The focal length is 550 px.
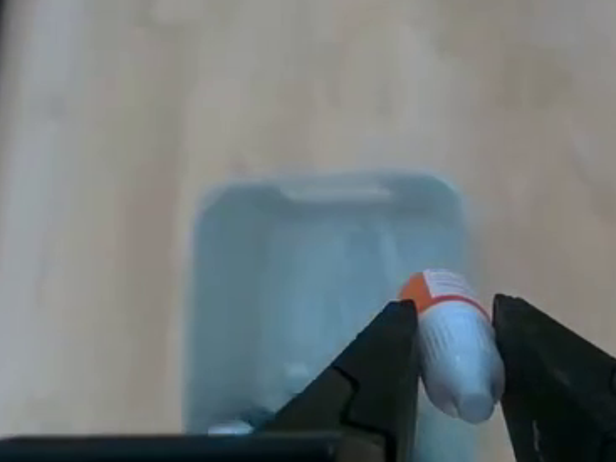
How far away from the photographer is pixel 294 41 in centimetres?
37.3

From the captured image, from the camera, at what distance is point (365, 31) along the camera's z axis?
0.358 m

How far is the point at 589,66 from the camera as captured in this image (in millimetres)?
308

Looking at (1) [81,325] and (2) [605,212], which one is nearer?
(2) [605,212]

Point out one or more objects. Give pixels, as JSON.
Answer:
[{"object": "clear tray", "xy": [321, 279]}]

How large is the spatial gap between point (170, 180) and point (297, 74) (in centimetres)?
11.1

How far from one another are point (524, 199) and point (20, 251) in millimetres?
341

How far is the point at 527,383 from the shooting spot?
0.079 m

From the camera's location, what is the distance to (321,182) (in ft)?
1.121

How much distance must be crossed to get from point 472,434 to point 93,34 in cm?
37.9

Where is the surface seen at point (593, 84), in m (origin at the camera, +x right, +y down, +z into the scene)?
(0.174, -0.090, 0.306)

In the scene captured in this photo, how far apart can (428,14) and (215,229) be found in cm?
19.8

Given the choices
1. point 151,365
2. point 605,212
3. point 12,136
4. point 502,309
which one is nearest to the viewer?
point 502,309

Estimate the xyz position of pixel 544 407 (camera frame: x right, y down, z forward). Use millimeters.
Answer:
(33, 25, 72)

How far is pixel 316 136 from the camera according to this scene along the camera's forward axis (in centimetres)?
35.7

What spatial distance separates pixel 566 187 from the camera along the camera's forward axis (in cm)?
30.2

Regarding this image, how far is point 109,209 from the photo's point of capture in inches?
15.56

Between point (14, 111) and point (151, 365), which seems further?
point (14, 111)
